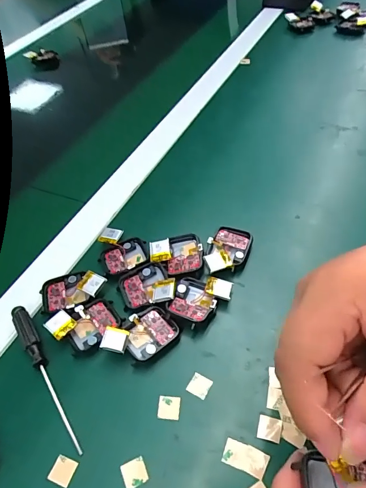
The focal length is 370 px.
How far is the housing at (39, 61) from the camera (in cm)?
69.8
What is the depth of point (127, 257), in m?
0.343
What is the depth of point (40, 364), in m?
0.278
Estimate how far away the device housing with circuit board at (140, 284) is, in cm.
32.5
